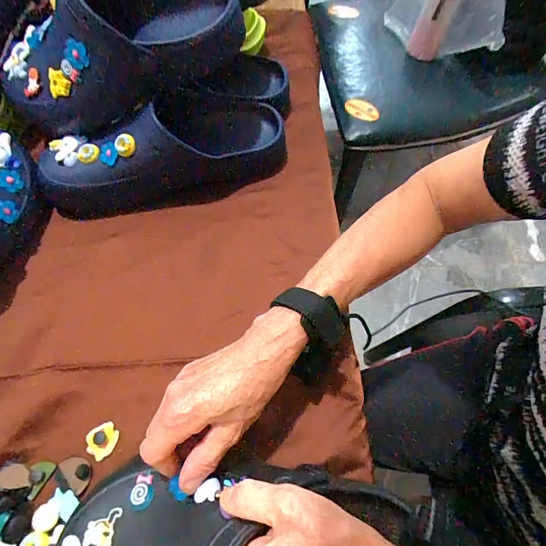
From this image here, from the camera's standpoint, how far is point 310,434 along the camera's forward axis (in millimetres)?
336

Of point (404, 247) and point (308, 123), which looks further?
point (308, 123)

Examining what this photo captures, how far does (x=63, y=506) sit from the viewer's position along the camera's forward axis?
0.317 m

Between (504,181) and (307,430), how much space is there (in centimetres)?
26.5

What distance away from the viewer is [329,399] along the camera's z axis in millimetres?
353

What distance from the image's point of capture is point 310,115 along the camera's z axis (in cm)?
52.9

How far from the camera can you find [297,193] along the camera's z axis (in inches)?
18.34

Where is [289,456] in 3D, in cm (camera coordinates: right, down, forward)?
(1.5, 16.6, 32.4)

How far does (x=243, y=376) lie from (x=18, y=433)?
0.249 metres

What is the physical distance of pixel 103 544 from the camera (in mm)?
260

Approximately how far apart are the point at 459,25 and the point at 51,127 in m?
0.772

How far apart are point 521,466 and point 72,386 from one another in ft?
1.448

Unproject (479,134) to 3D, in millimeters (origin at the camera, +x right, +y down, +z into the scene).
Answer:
(447, -301, 774)

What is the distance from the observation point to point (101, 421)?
0.351 m

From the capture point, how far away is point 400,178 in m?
0.823

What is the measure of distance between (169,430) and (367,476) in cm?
18.8

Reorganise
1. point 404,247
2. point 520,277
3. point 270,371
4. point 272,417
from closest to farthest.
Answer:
1. point 270,371
2. point 404,247
3. point 272,417
4. point 520,277

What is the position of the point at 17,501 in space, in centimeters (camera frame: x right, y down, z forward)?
(-22.4, 20.1, 31.3)

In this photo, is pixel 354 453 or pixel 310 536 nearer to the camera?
pixel 310 536

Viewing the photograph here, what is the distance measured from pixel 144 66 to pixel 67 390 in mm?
340

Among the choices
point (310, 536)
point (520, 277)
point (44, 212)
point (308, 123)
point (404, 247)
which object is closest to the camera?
point (310, 536)

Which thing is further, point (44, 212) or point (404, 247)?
point (44, 212)

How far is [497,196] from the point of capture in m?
0.255
